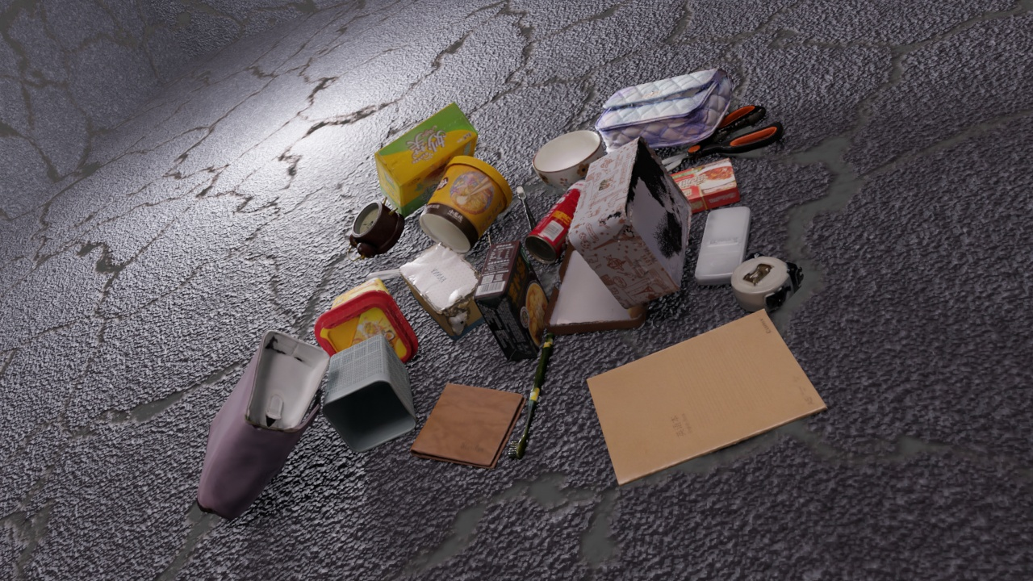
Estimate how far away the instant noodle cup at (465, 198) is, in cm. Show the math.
Opposite edges: (489, 164), (445, 247)
Actual span ≈ 14.7 cm
Span in the image = sqrt((489 - 445)^2 + (247 - 164)^2) = 94 px
Focal length ≈ 740 px
Depth = focal length * actual span / span in the image = 740 * 14.7 / 94 = 115.7 cm
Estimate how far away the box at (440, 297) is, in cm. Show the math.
Opposite edges: (423, 251), (474, 327)
Actual span ≈ 13.1 cm
Span in the image = sqrt((474 - 423)^2 + (327 - 251)^2) = 92 px
Depth = focal length * actual span / span in the image = 740 * 13.1 / 92 = 105.4 cm
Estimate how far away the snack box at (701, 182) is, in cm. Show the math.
Opposite edges: (673, 180), (732, 164)
Actual span ≈ 8.5 cm
Span in the image = sqrt((732 - 673)^2 + (180 - 164)^2) = 61 px
Depth = focal length * actual span / span in the image = 740 * 8.5 / 61 = 103.1 cm
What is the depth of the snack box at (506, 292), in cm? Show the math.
Opposite edges: (488, 251), (538, 354)
Actual span ≈ 14.4 cm
Span in the image = sqrt((538 - 488)^2 + (354 - 251)^2) = 114 px
Depth = focal length * actual span / span in the image = 740 * 14.4 / 114 = 93.5 cm
